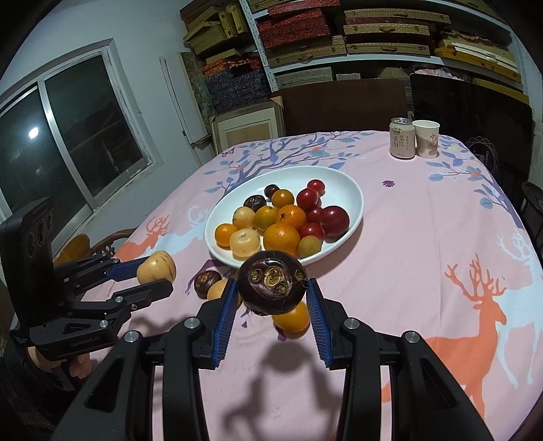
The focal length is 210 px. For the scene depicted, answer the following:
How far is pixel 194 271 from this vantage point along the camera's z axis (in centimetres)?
31.5

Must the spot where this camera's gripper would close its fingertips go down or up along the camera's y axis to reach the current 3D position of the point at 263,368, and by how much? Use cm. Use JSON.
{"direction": "down", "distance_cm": 10.4}

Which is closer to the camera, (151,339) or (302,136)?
(151,339)

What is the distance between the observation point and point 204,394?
16.5 cm

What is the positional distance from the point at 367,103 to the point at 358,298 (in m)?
1.276

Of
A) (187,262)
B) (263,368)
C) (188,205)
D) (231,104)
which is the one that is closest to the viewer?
(263,368)

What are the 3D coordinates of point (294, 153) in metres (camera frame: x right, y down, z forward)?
(0.059, -0.220, 0.563)

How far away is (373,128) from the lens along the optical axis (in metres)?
1.096

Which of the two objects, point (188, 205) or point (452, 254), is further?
point (188, 205)

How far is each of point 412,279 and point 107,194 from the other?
5.087 ft

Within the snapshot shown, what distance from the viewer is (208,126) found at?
156.9 centimetres

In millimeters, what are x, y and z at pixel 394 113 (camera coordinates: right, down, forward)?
(740, -720, 971)

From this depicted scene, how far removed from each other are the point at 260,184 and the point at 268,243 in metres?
0.200

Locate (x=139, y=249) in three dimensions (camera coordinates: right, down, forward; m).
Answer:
(-0.300, 0.041, 0.400)

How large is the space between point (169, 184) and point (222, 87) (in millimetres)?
919

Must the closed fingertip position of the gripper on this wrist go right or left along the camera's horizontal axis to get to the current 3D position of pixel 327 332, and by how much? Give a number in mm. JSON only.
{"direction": "right", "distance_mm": 21}

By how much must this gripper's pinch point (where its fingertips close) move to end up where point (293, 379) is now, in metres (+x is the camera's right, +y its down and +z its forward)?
(0.018, 0.106, 0.035)

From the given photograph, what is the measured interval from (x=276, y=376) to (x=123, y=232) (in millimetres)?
861

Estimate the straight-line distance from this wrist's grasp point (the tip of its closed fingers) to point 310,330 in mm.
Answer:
107

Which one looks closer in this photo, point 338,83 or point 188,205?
point 188,205

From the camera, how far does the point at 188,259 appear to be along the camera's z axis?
13.45 inches

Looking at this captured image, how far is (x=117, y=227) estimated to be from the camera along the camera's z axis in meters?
1.089

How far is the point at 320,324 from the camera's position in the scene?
0.085 metres

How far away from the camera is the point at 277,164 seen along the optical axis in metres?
0.542

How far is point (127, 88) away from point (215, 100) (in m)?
0.793

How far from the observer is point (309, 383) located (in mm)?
156

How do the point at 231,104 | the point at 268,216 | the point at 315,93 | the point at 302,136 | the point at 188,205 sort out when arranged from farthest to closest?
the point at 231,104 → the point at 315,93 → the point at 302,136 → the point at 188,205 → the point at 268,216
